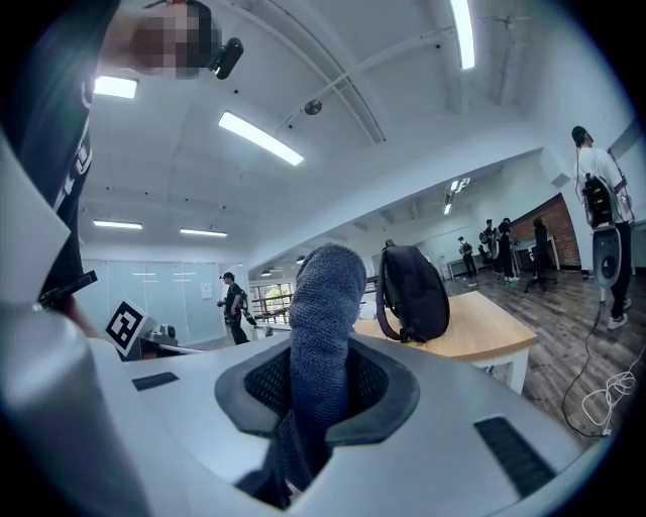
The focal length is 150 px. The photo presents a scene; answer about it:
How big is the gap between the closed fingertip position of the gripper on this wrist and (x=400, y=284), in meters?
0.571

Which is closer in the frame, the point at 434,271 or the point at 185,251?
the point at 434,271

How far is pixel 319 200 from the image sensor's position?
3.420 meters

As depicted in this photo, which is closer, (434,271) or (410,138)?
(434,271)

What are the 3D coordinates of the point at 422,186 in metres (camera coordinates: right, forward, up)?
(1.680, 2.113, 1.156)

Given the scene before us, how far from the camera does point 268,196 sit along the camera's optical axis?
3965mm

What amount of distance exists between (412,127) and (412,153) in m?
0.577

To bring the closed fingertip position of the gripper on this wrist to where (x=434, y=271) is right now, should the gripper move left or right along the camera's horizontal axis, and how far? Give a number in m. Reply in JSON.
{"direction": "right", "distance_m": 0.456}

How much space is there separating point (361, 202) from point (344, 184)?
0.607 metres

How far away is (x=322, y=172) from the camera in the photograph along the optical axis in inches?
130.62

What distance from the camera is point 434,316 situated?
1.571 ft

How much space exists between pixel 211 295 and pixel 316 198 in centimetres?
426.9

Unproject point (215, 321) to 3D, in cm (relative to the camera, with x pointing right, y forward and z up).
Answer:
(-326.2, 398.8, -203.0)

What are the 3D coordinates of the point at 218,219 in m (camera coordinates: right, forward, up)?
(-3.247, 4.273, 1.173)

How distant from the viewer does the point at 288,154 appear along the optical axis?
187.8 centimetres

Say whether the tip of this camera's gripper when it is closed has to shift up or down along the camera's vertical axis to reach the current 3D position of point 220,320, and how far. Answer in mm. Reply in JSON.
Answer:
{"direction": "down", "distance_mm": 1982}

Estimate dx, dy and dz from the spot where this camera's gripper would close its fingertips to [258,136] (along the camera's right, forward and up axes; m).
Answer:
(-0.736, 1.386, 1.499)

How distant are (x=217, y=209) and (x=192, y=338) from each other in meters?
3.838

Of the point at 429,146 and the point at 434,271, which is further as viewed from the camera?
the point at 429,146

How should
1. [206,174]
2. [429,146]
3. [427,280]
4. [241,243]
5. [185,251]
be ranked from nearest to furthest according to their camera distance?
[427,280] → [429,146] → [206,174] → [185,251] → [241,243]

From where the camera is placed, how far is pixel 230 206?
3.920 metres

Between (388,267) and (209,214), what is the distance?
506.7 cm

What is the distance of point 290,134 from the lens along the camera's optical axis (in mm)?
2299

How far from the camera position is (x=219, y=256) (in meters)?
4.591

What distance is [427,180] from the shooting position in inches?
80.87

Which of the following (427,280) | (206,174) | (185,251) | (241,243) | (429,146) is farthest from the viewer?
(241,243)

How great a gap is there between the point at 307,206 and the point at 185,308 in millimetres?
4478
